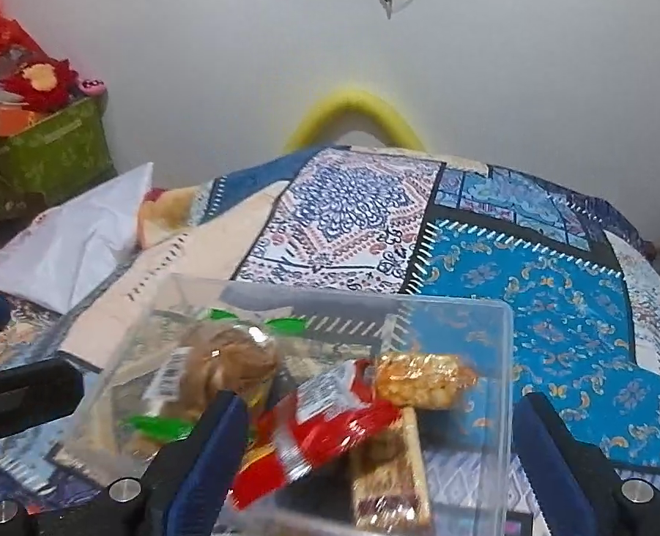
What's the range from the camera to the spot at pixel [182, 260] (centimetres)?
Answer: Relative to the camera, the spot at pixel [182, 260] sits at a depth of 48.4 centimeters.
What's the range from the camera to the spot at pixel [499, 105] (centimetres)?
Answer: Relative to the camera, the spot at pixel [499, 105] sits at a depth of 115.7 centimeters.
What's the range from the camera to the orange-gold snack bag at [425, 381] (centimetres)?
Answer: Relative to the camera, the orange-gold snack bag at [425, 381] sits at a depth of 24.1 centimeters.
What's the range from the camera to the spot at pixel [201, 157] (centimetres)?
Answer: Relative to the camera, the spot at pixel [201, 157] sits at a depth of 155.2 centimeters.
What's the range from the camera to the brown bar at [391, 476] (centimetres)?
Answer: Relative to the camera, the brown bar at [391, 476] sits at a depth of 21.0 centimeters.
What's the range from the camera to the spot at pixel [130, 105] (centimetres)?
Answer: Relative to the camera, the spot at pixel [130, 105] sits at a depth of 150.6 centimeters.
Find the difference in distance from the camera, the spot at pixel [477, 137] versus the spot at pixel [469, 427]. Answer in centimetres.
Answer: The additional distance from the camera to the spot at pixel [477, 137], beyond the spot at pixel [469, 427], is 95.1 centimeters.
